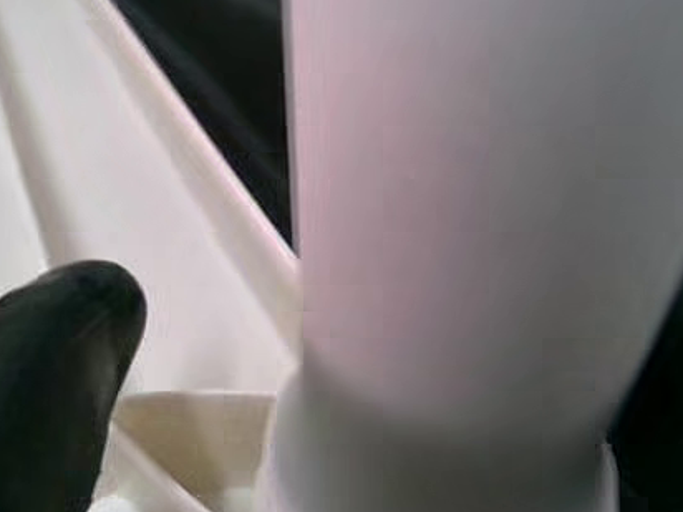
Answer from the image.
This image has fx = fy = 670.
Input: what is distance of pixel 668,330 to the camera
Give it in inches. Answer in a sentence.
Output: In this image, the depth of pixel 668,330 is roughly 2.8in.
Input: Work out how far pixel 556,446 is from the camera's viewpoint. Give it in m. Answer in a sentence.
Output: The estimated depth of pixel 556,446 from the camera is 0.069m.
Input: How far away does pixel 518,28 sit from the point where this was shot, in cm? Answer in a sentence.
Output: Pixel 518,28 has a depth from the camera of 5.0cm.
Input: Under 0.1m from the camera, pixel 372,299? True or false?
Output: true
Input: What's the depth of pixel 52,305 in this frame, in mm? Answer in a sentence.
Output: The depth of pixel 52,305 is 74mm.
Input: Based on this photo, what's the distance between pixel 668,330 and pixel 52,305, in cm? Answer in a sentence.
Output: From pixel 668,330 to pixel 52,305 it is 6.5cm.
